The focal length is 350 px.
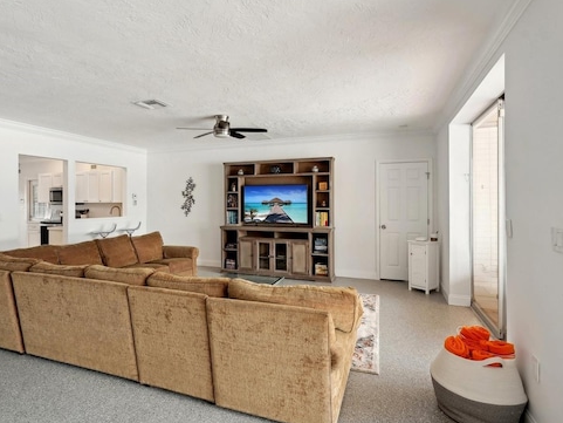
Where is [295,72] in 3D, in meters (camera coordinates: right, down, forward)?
(0.11, -1.24, 3.10)

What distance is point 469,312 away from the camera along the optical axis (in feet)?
14.3

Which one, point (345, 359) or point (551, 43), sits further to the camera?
point (345, 359)

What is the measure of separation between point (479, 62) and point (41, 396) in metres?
4.11

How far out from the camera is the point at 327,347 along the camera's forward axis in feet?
6.33

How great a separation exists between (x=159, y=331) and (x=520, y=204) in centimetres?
240

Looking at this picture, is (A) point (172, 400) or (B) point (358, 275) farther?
(B) point (358, 275)

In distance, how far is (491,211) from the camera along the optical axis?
4.33m

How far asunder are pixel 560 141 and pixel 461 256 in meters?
3.14

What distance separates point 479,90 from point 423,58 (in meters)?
0.67

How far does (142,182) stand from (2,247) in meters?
3.09

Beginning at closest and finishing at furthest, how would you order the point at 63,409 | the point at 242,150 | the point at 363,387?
the point at 63,409 < the point at 363,387 < the point at 242,150

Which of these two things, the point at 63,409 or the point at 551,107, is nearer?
the point at 551,107

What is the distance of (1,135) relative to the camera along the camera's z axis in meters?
4.36

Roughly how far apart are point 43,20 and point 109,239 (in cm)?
334

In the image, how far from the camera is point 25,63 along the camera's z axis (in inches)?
103

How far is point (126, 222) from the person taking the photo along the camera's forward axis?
678 centimetres

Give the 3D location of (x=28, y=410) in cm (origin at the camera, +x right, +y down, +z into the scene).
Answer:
(-162, 128, 211)

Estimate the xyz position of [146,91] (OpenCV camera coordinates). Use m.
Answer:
(-1.39, -1.23, 3.44)

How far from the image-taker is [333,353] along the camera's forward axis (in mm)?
2095

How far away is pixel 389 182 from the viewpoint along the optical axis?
5.93 metres

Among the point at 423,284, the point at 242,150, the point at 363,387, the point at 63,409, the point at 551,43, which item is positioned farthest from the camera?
the point at 242,150

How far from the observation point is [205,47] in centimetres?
251
